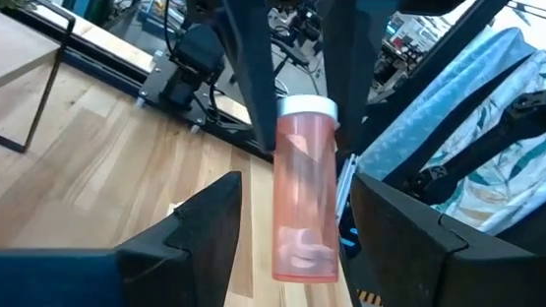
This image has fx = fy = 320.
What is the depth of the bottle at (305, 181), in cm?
11.5
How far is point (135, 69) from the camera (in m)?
0.61
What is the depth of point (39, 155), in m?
0.38
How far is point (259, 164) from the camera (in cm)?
64.9
